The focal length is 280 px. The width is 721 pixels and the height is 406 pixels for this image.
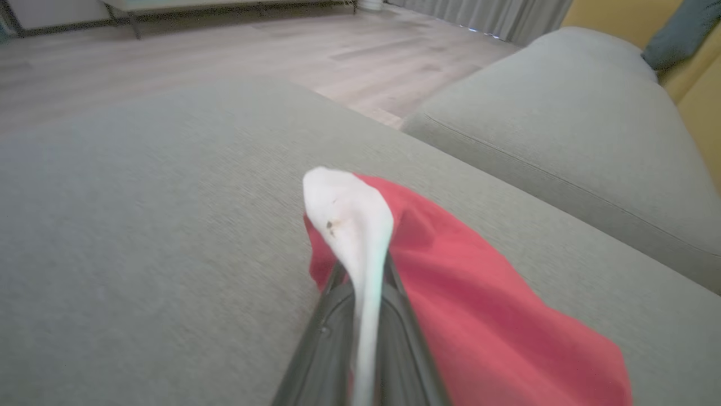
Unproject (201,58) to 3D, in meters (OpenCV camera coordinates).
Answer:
(-0.807, -0.845, 1.371)

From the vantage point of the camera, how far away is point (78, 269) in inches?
6.63

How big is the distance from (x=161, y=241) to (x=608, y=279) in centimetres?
33.8

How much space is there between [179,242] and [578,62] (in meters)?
1.18

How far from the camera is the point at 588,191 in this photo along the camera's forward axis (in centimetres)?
39.6

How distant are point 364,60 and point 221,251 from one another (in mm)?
1842

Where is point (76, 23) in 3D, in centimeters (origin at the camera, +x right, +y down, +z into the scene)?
(-159.4, -112.8, 142.9)

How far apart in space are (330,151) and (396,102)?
1.17m

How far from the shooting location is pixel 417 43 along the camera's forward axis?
2187mm

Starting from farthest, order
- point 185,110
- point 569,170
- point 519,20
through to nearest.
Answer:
point 519,20 > point 569,170 > point 185,110

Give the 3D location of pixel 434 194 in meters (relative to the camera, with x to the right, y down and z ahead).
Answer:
(0.068, -0.029, 0.258)

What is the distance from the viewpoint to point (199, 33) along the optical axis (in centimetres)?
162.6

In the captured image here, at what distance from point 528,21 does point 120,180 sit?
3704 mm

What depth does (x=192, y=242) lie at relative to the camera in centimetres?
18.9

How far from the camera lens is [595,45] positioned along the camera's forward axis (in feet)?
4.11

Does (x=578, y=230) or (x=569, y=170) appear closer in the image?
(x=578, y=230)

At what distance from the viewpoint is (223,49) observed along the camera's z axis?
1.50 meters

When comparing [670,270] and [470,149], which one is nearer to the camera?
[670,270]

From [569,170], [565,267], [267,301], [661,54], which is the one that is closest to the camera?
[267,301]

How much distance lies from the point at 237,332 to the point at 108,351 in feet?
0.22

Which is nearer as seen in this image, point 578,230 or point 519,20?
point 578,230

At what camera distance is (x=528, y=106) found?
1.643 ft

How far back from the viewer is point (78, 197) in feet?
0.68
